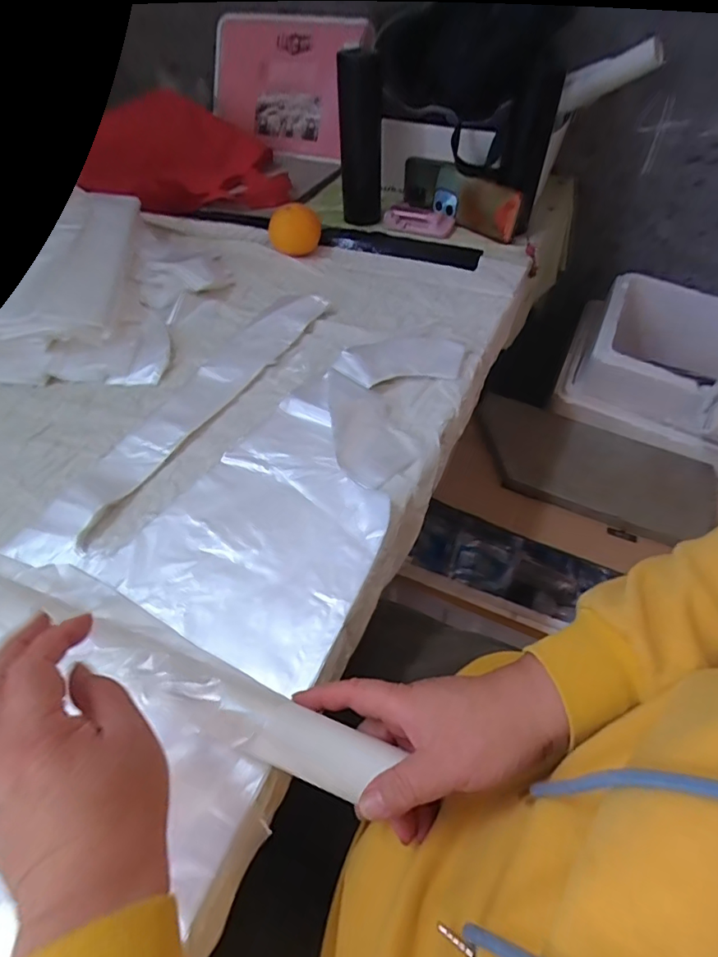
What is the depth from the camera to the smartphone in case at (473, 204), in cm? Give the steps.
Opposite edges: (436, 187), (516, 220)
Physical size across the view ≈ 13.9 cm
Apparent size = √((516 - 436)² + (220 - 187)²) = 87 px
Focal length ≈ 520 px
Distance = focal length × physical size / apparent size = 520 × 13.9 / 87 = 83.1 cm
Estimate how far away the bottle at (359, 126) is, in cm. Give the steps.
Opposite edges: (358, 47), (364, 226)
Physical size across the view ≈ 26.8 cm
Apparent size = √((364 - 358)² + (226 - 47)²) = 179 px
Distance = focal length × physical size / apparent size = 520 × 26.8 / 179 = 77.9 cm
